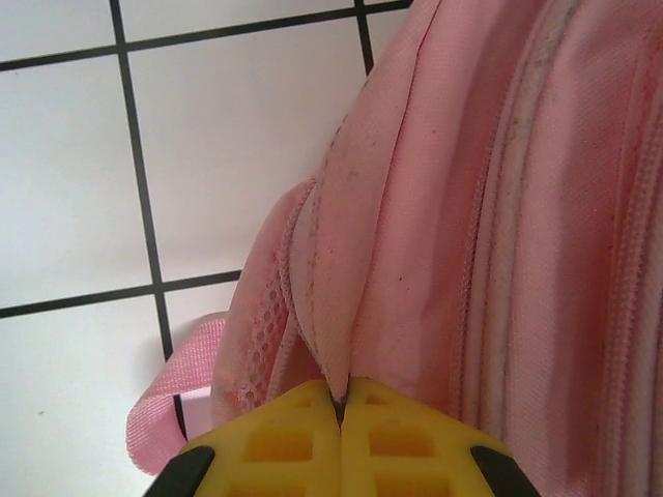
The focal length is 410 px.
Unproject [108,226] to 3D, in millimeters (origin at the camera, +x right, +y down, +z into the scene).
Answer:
(-91, -11, 166)

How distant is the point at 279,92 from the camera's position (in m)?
0.168

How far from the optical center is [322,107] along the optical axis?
0.550 feet

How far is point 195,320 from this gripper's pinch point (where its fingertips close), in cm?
9.3

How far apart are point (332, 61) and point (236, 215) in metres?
0.075

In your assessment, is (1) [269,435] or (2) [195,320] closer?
(1) [269,435]

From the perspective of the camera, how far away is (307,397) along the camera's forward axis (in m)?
0.081

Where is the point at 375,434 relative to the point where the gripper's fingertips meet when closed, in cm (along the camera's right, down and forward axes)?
(0.6, -0.3, -2.3)

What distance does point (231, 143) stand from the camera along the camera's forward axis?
16.7 centimetres

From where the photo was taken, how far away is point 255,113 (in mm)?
167

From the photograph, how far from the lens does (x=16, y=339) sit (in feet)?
0.541

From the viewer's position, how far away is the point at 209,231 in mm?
166

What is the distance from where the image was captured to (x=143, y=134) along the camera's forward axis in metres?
0.167

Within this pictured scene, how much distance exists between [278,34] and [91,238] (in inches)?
4.47

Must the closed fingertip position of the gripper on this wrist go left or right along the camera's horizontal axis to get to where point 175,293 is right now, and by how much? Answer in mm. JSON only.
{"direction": "left", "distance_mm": 65}

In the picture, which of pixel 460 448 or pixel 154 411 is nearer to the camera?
pixel 460 448

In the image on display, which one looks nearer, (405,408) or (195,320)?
(405,408)

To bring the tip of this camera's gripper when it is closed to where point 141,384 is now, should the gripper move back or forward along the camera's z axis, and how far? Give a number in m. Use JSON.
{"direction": "forward", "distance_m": 0.072}

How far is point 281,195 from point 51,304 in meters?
0.104

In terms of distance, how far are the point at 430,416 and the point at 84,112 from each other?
0.175 metres

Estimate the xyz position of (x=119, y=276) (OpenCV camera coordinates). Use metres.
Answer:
(-0.086, 0.010, 0.166)

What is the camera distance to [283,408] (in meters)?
0.076

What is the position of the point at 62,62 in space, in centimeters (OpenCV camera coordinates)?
(-11.1, -7.8, 16.7)

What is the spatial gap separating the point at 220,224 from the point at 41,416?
0.350ft

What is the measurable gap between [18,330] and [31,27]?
12.5 centimetres
